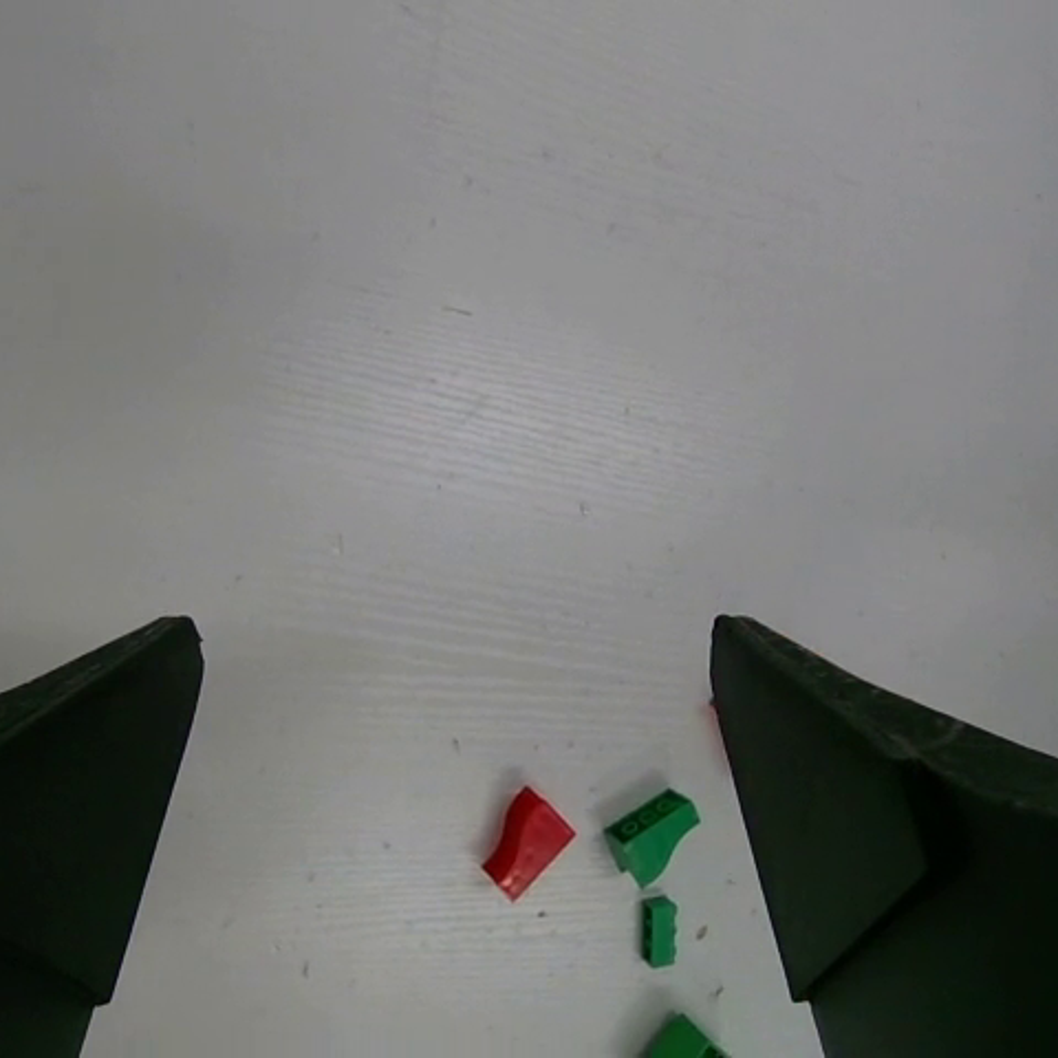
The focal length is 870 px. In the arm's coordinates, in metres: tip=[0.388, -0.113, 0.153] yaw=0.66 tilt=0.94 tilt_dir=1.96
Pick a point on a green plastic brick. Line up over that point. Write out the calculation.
Green plastic brick: at (644, 838)
Spot straight below the gripper: (318, 594)
Offset right in the picture ≈ 0.115 m
Offset up in the picture ≈ -0.090 m
Picture right, in the arm's axes = (cos(yaw), sin(yaw)) = (cos(0.66), sin(0.66)) = (0.790, 0.613)
Picture up, in the arm's axes = (-sin(yaw), cos(yaw)) = (-0.613, 0.790)
Move = offset right × picture right + offset up × picture up = 0.115 × (0.790, 0.613) + (-0.090) × (-0.613, 0.790) = (0.146, -0.001) m
Goal = tip + move = (0.388, -0.113) + (0.146, -0.001) = (0.534, -0.114) m
Length of the move = √(0.146² + (-0.001)²) = 0.146 m
Lined up to begin with (within 0.02 m)? 0.146 ≥ 0.02, so no
